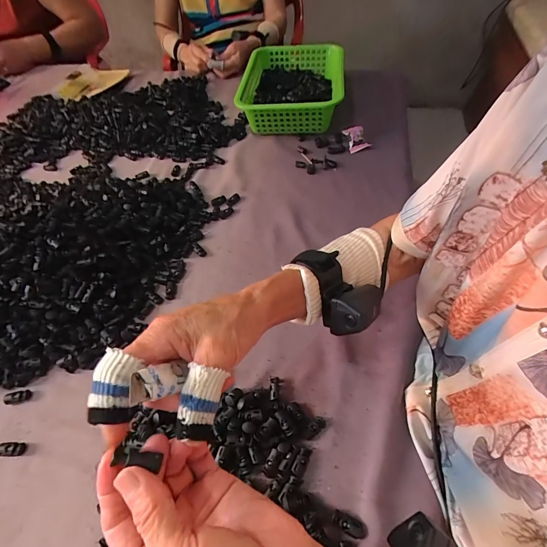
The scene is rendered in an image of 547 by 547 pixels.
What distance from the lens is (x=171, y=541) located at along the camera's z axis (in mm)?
154

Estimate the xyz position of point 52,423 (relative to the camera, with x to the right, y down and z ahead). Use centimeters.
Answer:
(-26.5, 18.1, 37.9)

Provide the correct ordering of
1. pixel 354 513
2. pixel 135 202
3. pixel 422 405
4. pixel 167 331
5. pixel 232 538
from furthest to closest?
pixel 135 202
pixel 422 405
pixel 354 513
pixel 167 331
pixel 232 538

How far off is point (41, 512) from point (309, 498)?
0.919 ft

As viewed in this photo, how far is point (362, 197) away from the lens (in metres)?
0.584

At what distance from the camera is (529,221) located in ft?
0.696

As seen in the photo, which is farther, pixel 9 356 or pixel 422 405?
pixel 9 356

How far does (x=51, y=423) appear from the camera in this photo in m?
0.380

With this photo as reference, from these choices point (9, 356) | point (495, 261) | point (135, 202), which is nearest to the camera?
point (495, 261)

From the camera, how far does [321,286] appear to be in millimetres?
293

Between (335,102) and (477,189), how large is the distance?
1.552 ft

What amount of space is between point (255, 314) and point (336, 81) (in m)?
0.676

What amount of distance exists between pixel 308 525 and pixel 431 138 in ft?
6.151

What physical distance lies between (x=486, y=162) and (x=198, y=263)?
0.395 m

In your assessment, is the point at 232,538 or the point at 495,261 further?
the point at 495,261

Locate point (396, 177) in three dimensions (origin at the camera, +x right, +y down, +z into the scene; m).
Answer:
(0.230, -0.178, 0.588)

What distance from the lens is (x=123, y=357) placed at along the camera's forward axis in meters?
0.193

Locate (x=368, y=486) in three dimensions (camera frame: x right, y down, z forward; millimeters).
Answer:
(96, 216, 319)

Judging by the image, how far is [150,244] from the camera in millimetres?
504

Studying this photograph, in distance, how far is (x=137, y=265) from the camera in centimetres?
48.4

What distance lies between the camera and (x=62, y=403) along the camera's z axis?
0.392 metres

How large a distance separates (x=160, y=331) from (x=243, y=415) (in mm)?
193

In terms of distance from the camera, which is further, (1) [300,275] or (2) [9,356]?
(2) [9,356]
